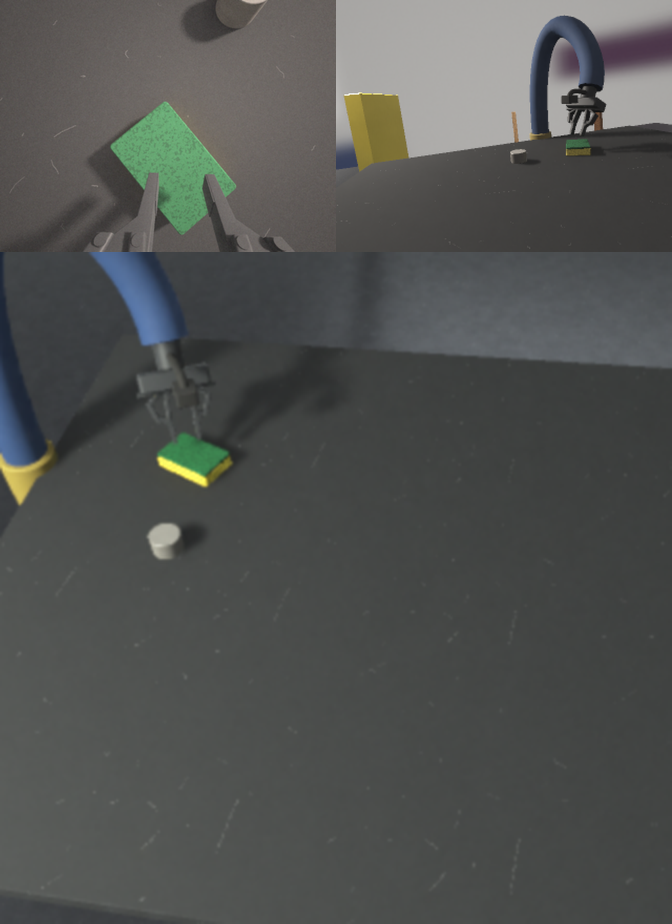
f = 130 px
Of the sponge seen at (173, 163) and point (13, 3), the one with the larger depth is point (13, 3).
Point (89, 155) lies at a distance from point (269, 152) of about 19.3 centimeters.
From the lens, point (66, 15) is about 14.8 centimeters away.
Point (89, 155) sits 14.1 centimeters from the camera.
Looking through the camera, point (268, 2) is about 15.4 centimeters away.
The estimated depth of point (269, 152) from the camera is 14.5 centimeters.
Seen from the camera, point (199, 95) lies at a depth of 14.6 centimeters.
The distance between the lens and point (305, 24) is 15.3 centimeters.
